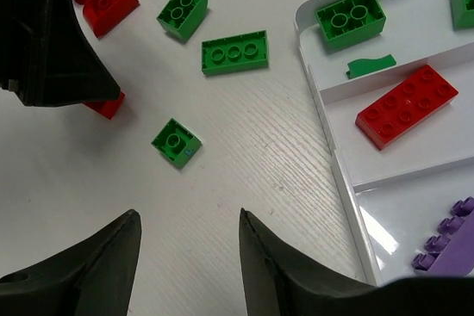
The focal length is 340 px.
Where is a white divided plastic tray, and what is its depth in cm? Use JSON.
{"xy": [402, 188], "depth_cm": 26.2}
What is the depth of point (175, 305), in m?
0.302
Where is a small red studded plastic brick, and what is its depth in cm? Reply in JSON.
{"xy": [424, 93], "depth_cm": 25.2}
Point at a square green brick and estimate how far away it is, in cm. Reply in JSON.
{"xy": [175, 141], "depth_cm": 31.9}
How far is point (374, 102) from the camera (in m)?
0.263
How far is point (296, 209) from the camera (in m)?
0.287
